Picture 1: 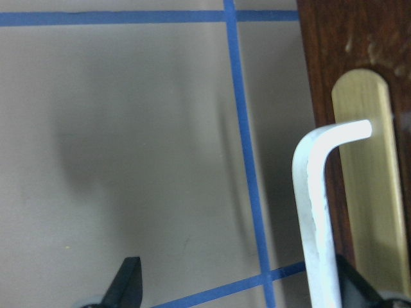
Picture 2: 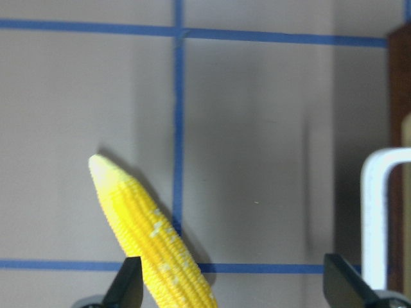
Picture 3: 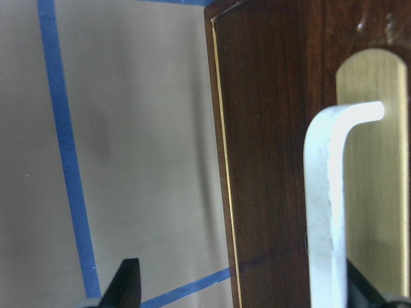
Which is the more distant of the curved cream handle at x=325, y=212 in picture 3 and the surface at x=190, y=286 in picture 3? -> The surface at x=190, y=286 in picture 3.
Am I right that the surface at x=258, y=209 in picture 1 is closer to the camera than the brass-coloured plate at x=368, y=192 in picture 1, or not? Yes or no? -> No.
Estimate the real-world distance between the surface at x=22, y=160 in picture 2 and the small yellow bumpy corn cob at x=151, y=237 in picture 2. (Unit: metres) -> 0.150 m.
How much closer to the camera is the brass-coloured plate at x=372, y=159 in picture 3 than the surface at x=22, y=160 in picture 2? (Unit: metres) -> 0.164 m.
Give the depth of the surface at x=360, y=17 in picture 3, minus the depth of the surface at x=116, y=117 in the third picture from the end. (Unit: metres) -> -0.101 m.
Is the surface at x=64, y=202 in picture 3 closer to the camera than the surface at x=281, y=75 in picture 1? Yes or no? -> Yes.
